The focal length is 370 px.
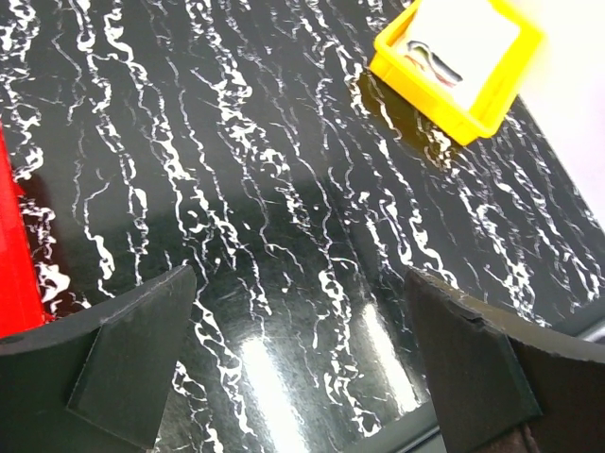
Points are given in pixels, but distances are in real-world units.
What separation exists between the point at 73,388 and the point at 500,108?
2.363 feet

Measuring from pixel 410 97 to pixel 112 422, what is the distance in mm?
657

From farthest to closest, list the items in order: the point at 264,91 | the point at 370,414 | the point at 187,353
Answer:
the point at 264,91 → the point at 370,414 → the point at 187,353

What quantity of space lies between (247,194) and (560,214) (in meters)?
0.574

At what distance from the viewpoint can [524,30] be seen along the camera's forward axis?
76.3 centimetres

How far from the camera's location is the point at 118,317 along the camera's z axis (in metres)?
0.090

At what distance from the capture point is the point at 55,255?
1.305 feet

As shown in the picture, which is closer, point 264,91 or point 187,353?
point 187,353

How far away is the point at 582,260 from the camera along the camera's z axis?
2.118 ft

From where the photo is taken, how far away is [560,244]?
0.642 metres

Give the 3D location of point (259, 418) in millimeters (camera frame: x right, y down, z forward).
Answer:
(-49, 208, 404)

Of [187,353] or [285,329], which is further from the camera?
[285,329]

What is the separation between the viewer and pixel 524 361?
0.072m

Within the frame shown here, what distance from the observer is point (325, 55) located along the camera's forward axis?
62.9 cm

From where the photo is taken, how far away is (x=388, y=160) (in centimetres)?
58.8

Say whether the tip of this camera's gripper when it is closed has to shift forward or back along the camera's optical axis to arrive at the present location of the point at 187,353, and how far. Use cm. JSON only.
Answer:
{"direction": "forward", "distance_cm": 25.5}

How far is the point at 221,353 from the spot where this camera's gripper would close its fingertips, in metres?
0.305

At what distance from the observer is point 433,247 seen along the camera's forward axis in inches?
21.86

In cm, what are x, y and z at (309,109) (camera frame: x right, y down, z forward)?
(0.9, -18.8, 57.6)

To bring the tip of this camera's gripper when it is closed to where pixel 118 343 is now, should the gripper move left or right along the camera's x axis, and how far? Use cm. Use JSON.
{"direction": "left", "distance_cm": 4.4}

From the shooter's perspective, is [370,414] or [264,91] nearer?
[370,414]

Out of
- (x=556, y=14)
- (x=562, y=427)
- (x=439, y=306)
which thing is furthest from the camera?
(x=556, y=14)

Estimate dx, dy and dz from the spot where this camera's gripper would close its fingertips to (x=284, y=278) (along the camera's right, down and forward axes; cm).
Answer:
(-2.3, 4.3, 31.8)

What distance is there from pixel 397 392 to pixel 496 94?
55.6 cm

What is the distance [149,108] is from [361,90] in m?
0.341

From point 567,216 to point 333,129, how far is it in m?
0.471

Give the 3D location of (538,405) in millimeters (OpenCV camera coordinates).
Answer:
(43, 32, 67)
